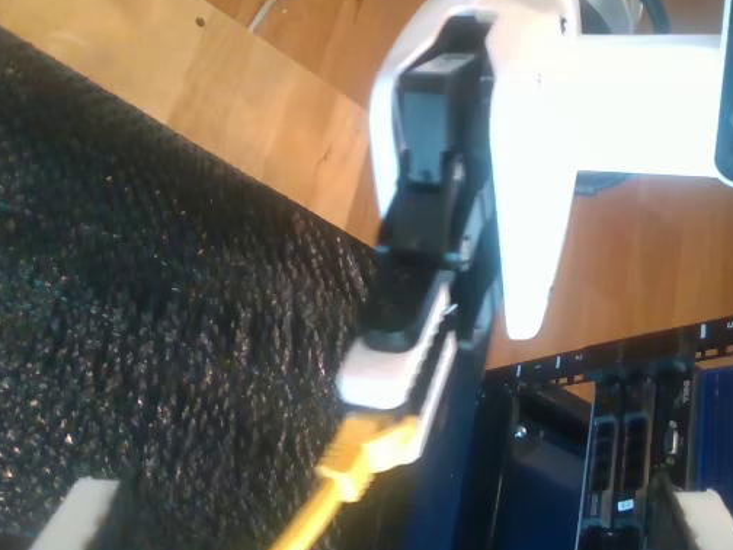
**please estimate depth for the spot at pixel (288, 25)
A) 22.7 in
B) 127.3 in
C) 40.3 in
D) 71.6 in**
D) 71.6 in

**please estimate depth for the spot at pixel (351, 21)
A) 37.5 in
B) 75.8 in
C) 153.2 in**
B) 75.8 in

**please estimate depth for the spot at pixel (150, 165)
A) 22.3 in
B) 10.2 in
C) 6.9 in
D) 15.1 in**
A) 22.3 in

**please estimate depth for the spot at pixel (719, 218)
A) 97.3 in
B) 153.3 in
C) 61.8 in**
A) 97.3 in

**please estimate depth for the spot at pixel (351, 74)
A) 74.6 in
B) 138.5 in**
A) 74.6 in

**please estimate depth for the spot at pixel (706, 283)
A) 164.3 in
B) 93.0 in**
B) 93.0 in

